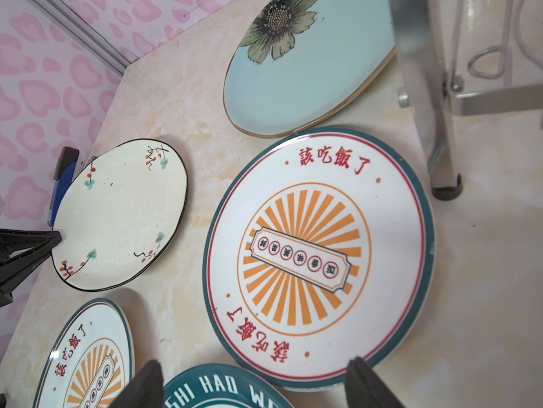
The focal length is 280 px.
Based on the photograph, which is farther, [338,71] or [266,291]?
[338,71]

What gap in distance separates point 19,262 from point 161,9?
496 millimetres

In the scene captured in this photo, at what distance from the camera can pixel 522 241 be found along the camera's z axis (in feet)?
0.498

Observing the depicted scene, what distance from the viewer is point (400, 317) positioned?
15.1 cm

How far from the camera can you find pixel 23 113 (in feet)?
1.818

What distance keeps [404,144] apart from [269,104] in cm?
14.8

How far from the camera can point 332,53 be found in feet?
0.915

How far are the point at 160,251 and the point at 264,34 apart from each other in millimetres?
272

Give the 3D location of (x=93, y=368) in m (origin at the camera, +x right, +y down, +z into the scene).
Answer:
(-0.208, 0.179, 0.295)

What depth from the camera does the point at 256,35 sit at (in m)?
0.344

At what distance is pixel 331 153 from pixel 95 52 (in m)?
0.710

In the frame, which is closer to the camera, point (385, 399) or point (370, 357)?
point (385, 399)

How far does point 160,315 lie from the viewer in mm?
277

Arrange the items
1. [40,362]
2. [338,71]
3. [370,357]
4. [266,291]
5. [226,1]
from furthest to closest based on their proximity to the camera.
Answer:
[226,1] > [40,362] > [338,71] > [266,291] > [370,357]

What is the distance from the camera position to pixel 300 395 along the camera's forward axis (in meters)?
0.177

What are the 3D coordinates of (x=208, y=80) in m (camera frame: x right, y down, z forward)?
(-0.095, -0.169, 0.407)

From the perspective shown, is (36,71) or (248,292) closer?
(248,292)

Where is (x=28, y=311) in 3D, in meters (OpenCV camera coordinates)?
(-0.457, 0.188, 0.471)

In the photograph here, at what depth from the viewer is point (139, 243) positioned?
34.0 centimetres

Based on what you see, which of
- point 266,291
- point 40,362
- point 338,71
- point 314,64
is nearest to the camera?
point 266,291

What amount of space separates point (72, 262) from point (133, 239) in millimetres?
101

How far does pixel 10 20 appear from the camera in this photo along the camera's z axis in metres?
0.537

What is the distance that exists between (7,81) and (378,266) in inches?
29.69
